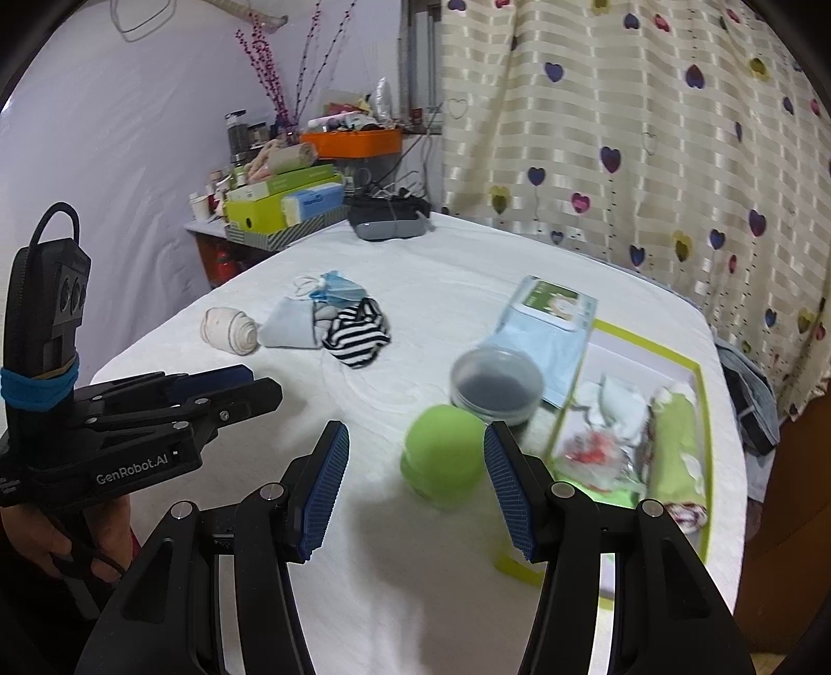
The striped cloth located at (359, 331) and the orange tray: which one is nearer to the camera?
The striped cloth.
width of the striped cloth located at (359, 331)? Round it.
7 cm.
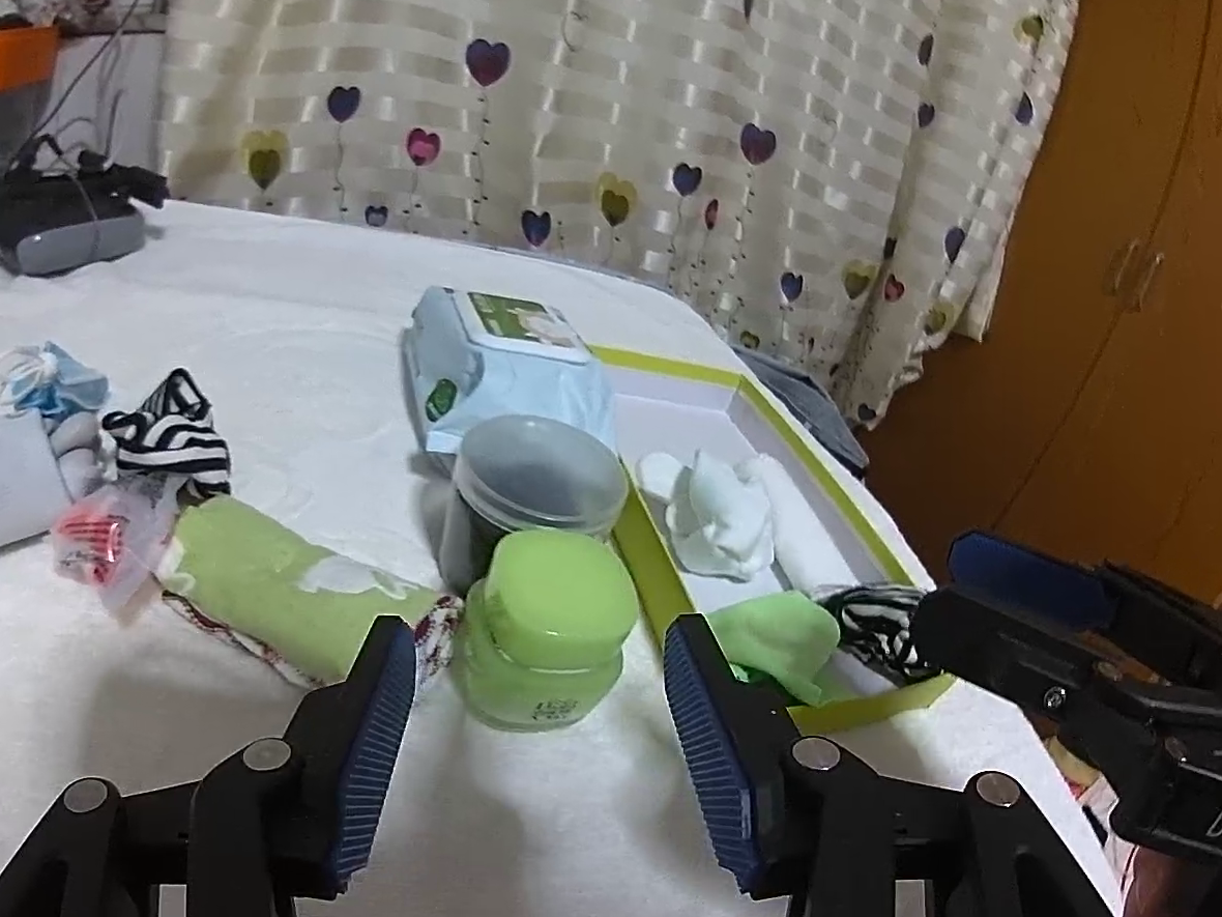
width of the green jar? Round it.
5 cm.
